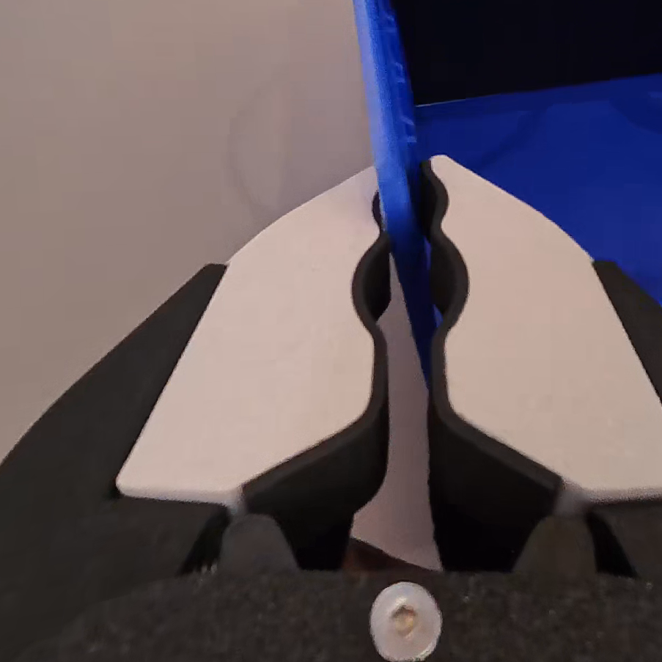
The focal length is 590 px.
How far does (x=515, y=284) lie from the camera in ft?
0.288

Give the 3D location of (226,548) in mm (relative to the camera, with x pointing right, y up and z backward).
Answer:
(-9, -20, -65)

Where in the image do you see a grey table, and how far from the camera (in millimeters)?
(54, 118), 305 millimeters

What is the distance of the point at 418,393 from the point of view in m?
0.219

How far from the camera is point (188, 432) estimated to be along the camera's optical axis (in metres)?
0.076

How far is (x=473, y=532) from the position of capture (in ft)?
0.624

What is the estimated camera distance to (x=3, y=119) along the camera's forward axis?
31.1cm

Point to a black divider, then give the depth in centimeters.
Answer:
(587, 27), 20.1 centimeters

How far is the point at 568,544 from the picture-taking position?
0.198 ft

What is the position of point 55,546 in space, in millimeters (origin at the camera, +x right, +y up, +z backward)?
(-26, -19, -68)

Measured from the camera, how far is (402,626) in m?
0.058

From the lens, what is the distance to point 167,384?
8.1 centimetres
